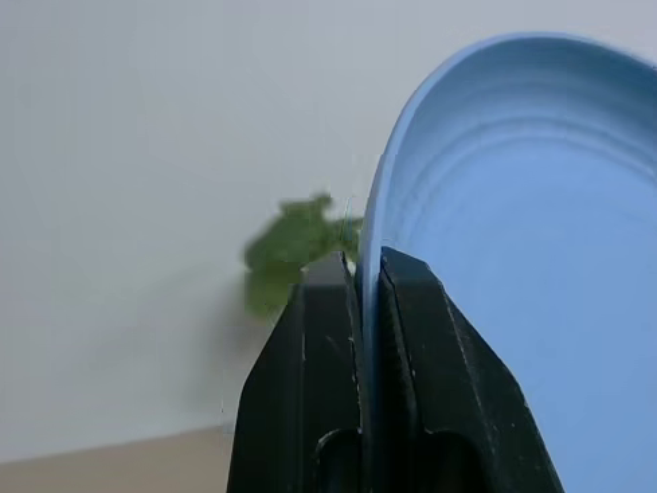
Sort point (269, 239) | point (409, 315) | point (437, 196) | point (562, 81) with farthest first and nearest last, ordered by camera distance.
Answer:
point (269, 239), point (562, 81), point (437, 196), point (409, 315)

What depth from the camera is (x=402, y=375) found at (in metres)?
0.067

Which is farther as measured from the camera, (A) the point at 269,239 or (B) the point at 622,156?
(A) the point at 269,239

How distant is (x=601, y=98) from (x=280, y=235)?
1.405 feet

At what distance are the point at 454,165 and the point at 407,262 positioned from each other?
6.2 centimetres

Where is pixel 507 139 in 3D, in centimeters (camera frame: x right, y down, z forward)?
(5.1, -3.1, 15.3)

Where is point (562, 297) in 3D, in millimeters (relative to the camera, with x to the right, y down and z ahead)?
(62, 13, 144)

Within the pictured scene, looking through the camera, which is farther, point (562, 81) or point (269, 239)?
point (269, 239)

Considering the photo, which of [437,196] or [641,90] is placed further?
[641,90]

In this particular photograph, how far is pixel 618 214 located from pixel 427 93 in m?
0.082

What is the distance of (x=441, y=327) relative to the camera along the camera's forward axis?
0.073m

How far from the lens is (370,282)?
0.278 feet

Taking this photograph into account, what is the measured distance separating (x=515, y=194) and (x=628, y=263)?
45 millimetres

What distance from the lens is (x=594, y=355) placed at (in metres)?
0.140

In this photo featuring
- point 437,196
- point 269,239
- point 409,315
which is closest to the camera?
point 409,315

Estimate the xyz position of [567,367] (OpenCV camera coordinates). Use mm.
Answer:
(59, 30, 134)

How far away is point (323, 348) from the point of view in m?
0.068

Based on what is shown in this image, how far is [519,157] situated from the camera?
0.506 feet

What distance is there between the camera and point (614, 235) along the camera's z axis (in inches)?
6.43

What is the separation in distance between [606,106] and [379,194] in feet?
0.369

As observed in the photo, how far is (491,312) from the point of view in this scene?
130mm

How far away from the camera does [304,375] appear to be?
0.065 m

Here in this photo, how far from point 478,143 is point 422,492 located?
0.105 metres
